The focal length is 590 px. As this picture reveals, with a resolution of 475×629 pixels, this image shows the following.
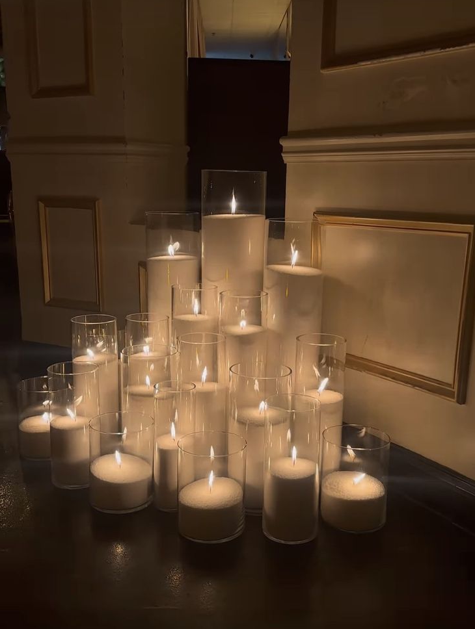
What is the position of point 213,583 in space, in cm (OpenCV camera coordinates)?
(-4, 39, 86)

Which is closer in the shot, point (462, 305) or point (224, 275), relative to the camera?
point (462, 305)

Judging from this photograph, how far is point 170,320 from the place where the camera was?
54.0 inches

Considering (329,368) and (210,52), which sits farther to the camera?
(210,52)

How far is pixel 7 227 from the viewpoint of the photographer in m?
5.07

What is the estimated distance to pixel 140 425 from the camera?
1.07m

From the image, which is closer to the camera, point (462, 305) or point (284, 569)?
point (284, 569)

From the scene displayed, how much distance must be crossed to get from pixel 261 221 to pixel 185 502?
663mm

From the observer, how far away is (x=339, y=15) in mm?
1229

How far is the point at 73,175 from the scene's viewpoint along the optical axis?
183cm

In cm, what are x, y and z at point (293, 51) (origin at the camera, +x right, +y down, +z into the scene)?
(13, -60, 135)

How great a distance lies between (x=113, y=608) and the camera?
2.66ft

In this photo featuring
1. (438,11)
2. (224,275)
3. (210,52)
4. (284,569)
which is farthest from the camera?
(210,52)

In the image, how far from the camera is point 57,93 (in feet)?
5.85

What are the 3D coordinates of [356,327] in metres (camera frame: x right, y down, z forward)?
(0.26, 0.03, 1.30)

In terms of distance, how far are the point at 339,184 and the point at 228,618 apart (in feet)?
2.89

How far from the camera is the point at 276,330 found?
4.17 ft

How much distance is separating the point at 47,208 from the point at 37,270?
0.21 m

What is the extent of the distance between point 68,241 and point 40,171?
24 cm

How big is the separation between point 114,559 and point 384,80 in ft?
3.26

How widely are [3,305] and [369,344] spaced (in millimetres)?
1850

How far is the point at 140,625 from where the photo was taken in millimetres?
779

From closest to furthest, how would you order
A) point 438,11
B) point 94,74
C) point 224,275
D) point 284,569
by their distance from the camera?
point 284,569 < point 438,11 < point 224,275 < point 94,74
